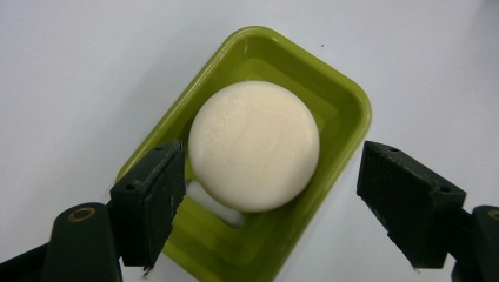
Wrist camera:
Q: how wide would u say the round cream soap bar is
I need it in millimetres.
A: 63 mm
